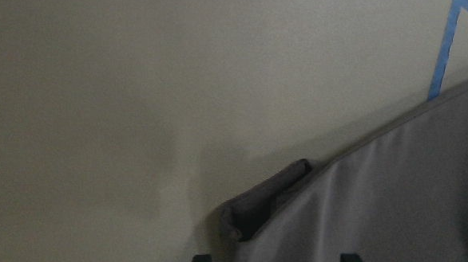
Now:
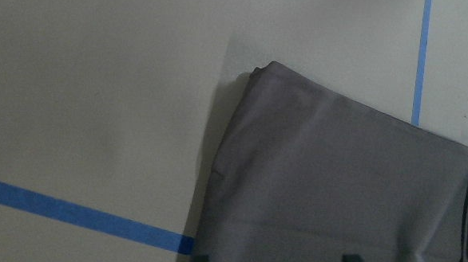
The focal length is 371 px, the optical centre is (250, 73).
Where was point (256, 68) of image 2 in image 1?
out of view
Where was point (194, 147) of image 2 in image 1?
out of view
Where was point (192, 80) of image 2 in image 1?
out of view
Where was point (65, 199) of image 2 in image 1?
out of view
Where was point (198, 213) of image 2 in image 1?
out of view
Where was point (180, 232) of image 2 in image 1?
out of view
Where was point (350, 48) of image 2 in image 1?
out of view
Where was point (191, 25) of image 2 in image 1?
out of view
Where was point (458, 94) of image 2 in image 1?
out of view
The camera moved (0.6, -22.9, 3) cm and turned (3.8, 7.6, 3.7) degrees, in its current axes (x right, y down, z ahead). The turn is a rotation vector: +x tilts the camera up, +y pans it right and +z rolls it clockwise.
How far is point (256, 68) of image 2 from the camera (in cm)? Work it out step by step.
Same point in image 1: out of view, so can't triangulate
Depth ≈ 27.5 cm
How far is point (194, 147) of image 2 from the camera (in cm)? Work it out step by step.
Same point in image 1: out of view, so can't triangulate
Depth ≈ 24.2 cm
